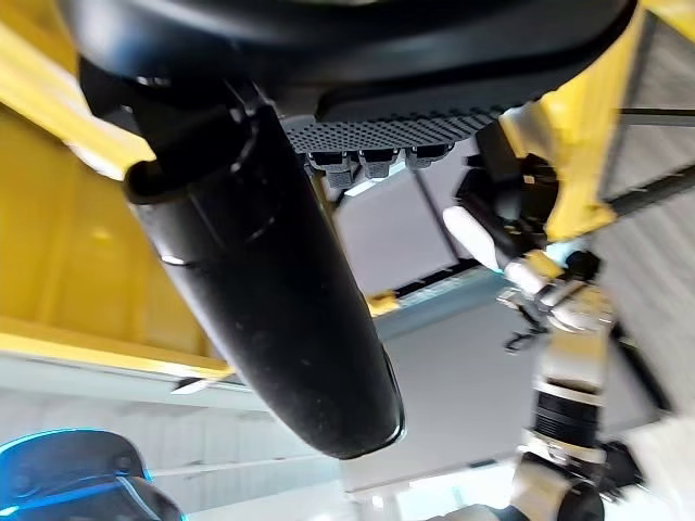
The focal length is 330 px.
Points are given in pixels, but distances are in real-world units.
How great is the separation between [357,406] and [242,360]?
0.03 meters

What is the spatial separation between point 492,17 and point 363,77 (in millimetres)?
18

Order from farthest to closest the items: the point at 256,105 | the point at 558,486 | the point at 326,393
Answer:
the point at 558,486 > the point at 326,393 > the point at 256,105

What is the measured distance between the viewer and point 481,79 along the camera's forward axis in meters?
0.05

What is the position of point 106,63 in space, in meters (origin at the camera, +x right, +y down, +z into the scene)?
(-0.032, -0.028, 0.043)

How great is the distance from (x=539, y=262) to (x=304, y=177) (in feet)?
1.27

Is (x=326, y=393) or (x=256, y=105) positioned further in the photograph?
(x=326, y=393)

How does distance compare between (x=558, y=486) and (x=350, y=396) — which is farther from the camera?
(x=558, y=486)

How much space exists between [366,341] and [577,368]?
39.6cm

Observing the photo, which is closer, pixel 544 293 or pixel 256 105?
pixel 256 105

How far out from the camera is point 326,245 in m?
0.07

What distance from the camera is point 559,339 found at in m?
0.38

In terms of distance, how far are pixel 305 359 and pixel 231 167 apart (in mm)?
40

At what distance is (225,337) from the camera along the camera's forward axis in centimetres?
6.6

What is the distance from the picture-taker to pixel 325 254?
0.07m

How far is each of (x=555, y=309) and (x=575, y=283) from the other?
0.04 meters

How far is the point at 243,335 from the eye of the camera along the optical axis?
0.06 metres

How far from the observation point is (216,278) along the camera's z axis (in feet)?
0.19

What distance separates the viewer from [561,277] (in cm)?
36.3

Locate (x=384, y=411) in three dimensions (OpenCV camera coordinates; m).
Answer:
(0.010, 0.038, 0.088)

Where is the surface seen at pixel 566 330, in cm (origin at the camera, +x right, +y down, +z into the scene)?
(24.8, 6.7, 37.0)

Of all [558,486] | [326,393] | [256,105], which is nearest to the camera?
[256,105]

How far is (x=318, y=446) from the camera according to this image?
8.7cm
